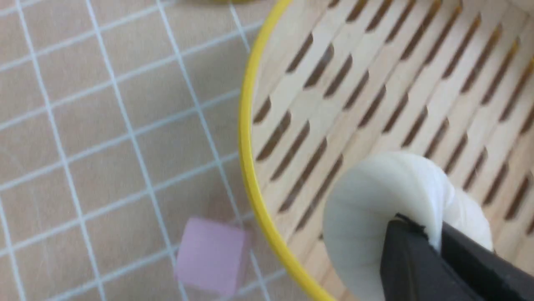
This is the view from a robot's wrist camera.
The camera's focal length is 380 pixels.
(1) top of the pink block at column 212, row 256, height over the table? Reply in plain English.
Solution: It reaches 3.8 cm.
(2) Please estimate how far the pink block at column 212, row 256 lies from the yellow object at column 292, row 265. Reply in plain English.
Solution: Straight line: 5.2 cm.
